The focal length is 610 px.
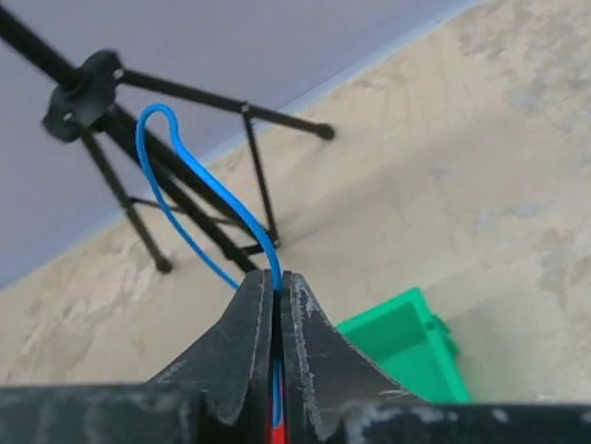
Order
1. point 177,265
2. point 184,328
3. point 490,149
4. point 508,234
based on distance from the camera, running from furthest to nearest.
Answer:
point 177,265 → point 184,328 → point 490,149 → point 508,234

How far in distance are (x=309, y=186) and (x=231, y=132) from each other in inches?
6.15

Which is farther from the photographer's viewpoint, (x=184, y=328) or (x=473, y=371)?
(x=184, y=328)

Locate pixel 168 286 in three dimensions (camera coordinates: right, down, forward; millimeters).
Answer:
(-150, 75, 708)

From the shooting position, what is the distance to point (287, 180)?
2.271 feet

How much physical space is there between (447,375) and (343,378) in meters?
0.383

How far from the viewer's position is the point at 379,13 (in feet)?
2.289

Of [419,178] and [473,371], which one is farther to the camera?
[419,178]

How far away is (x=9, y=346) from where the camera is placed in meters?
0.792

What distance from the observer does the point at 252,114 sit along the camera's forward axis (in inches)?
22.40

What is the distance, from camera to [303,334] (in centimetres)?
10.1

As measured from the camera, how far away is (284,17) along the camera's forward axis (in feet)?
2.205

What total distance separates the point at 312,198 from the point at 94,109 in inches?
11.85

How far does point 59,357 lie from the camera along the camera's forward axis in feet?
2.430

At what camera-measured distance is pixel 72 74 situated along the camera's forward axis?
413mm

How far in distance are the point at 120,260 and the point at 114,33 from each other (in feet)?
0.928

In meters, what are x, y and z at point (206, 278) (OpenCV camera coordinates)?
(-0.101, 0.064, 0.685)

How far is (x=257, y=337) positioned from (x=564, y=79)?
0.576m

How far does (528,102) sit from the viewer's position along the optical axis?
1.941 feet

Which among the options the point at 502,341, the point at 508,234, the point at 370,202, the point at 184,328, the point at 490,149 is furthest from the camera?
the point at 184,328

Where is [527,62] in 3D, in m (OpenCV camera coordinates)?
(0.235, -0.162, 0.612)

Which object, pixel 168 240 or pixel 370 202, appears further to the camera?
pixel 168 240

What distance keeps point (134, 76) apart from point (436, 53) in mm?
363
